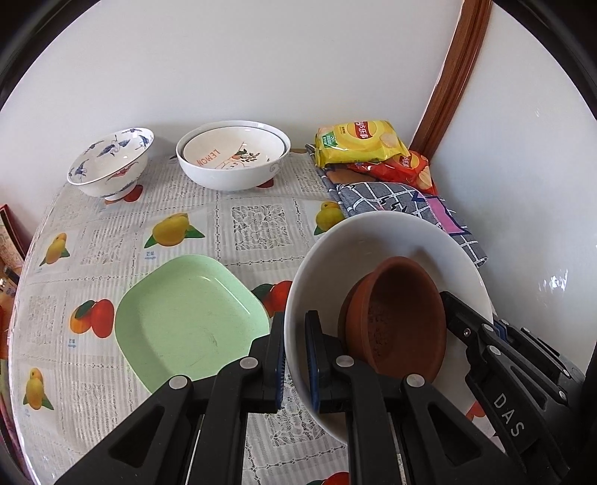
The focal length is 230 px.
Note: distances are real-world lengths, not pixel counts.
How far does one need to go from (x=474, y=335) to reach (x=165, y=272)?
0.890 feet

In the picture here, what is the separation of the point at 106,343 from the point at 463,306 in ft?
1.120

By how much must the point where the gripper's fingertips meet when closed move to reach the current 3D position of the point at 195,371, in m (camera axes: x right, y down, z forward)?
(-0.098, 0.076, 0.062)

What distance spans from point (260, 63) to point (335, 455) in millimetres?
614

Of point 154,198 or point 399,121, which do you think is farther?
point 399,121

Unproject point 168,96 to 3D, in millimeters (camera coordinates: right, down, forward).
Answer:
(-248, -320, 313)

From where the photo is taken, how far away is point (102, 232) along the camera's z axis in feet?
0.885

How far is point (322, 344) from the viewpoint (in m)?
0.086

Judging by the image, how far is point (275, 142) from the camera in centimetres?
38.6

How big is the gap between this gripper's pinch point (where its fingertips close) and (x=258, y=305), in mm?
97

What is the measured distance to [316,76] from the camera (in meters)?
0.368

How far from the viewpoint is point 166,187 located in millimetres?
348

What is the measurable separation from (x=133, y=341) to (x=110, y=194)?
10.25 inches

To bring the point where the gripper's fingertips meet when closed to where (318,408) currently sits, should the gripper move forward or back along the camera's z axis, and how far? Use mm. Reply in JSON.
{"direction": "back", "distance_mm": 64}

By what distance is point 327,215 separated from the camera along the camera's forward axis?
0.360 meters

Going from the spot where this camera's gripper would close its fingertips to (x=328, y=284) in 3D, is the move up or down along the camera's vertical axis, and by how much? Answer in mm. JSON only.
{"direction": "up", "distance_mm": 22}

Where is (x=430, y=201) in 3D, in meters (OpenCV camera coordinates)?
(0.266, -0.114, 0.385)

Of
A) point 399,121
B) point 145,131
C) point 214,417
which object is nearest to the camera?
point 214,417

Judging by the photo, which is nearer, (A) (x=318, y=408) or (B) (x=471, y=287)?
(A) (x=318, y=408)

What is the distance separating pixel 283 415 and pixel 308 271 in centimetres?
18.2

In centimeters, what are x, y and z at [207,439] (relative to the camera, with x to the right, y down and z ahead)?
(-2.2, 4.6, 4.2)

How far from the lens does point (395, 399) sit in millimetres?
62

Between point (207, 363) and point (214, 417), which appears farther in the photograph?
point (207, 363)

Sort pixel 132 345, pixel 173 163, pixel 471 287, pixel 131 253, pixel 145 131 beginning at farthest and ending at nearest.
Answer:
pixel 173 163, pixel 145 131, pixel 131 253, pixel 132 345, pixel 471 287

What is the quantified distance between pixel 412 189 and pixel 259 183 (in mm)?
277

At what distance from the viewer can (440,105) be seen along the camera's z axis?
0.421 m

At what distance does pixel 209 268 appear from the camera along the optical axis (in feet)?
0.784
